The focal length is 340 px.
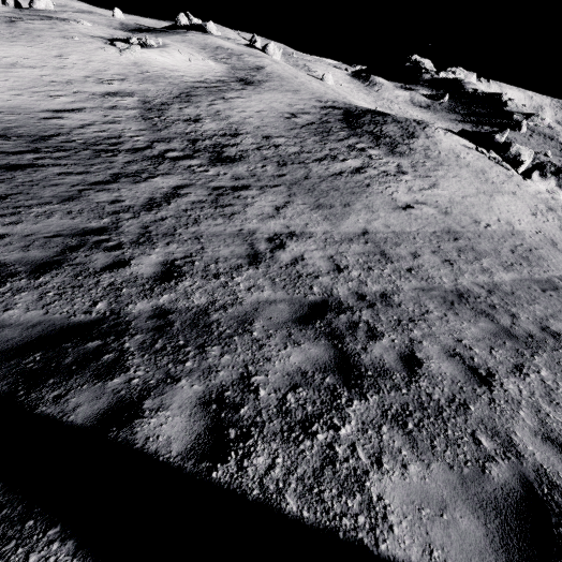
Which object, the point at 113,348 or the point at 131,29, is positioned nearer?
the point at 113,348

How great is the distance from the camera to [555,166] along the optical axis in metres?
25.8

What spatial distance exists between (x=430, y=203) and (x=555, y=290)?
7374mm

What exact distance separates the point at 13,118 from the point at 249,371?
20.4m

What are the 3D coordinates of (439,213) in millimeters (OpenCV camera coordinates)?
(7113, -3032, 14953)

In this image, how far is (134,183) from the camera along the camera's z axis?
474 inches

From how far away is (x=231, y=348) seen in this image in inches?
200

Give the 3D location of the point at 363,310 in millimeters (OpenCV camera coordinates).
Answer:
(1672, 581, 6956)

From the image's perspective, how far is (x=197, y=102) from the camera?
27062 mm

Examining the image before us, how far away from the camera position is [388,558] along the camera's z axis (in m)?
2.81

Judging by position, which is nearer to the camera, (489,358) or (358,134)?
(489,358)

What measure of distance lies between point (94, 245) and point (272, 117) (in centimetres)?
2298

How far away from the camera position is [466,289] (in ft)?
29.4

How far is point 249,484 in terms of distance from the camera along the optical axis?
3.19m

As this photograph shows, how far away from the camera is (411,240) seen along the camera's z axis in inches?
457

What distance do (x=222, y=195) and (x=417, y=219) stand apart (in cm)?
791

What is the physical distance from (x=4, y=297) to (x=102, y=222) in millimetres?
3737

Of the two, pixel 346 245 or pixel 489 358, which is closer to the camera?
pixel 489 358

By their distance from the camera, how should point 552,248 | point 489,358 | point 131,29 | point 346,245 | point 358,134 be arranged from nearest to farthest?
point 489,358, point 346,245, point 552,248, point 358,134, point 131,29

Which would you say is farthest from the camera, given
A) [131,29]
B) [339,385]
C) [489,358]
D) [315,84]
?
[131,29]

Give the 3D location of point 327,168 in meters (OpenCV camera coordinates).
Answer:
(2.55, -6.14, 18.22)

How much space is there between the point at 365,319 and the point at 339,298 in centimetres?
88

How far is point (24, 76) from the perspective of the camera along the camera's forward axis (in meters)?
23.7
